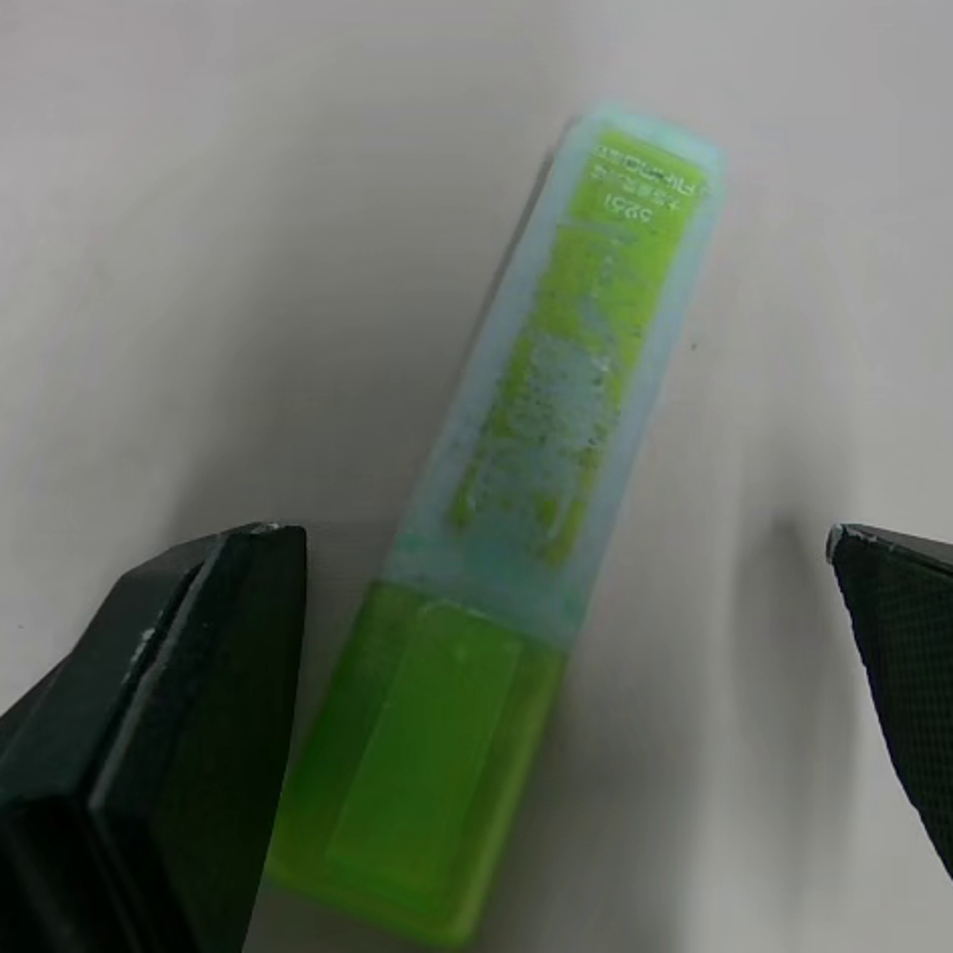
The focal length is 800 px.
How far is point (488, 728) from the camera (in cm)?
8.8
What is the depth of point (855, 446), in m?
0.115
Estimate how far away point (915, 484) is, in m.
0.115
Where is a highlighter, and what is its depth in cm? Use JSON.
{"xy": [403, 782], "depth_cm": 8.3}
